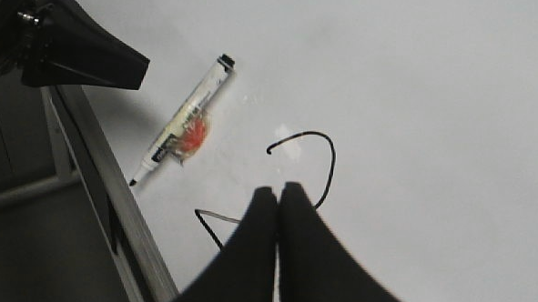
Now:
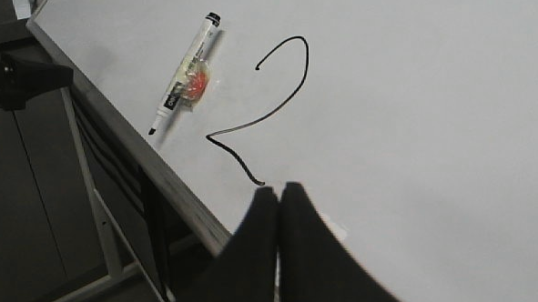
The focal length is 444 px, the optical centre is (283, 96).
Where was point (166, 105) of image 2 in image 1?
[154, 158]
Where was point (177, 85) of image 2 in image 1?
[171, 137]
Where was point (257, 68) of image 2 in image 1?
[268, 151]
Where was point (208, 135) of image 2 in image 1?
[197, 210]
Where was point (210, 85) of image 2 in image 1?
[209, 142]
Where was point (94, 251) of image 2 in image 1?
[43, 153]
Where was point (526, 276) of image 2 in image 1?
out of view
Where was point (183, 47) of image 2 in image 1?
[181, 69]
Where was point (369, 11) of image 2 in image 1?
[418, 147]
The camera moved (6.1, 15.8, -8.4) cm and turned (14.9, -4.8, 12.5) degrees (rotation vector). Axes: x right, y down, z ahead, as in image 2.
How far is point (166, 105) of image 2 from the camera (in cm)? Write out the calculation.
Match in image 1: (154, 158)
Lens distortion: small
With the camera's turn undone = (154, 158) rotated by (-14.9, 4.8, -12.5) degrees = (215, 305)
Parallax in y = 305 − 105 = 200 px
Pixels from centre = 305 − 96 = 209 px
Depth = (focal length × move down − pixels from centre × move ahead) ÷ parallax = (444 × 15.8 − 209 × (-8.4)) ÷ 200 = (7015.2 − (-1755.6)) ÷ 200 = 8770.8 ÷ 200 = 43.9 cm
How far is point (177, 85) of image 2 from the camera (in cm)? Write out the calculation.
Match in image 1: (171, 137)
Lens distortion: small
With the camera's turn undone = (171, 137) rotated by (-14.9, 4.8, -12.5) degrees = (229, 278)
Parallax in y = 278 − 85 = 193 px
Pixels from centre = 278 − 96 = 182 px
Depth = (focal length × move down − pixels from centre × move ahead) ÷ parallax = (444 × 15.8 − 182 × (-8.4)) ÷ 193 = (7015.2 − (-1528.8)) ÷ 193 = 8544 ÷ 193 = 44.3 cm
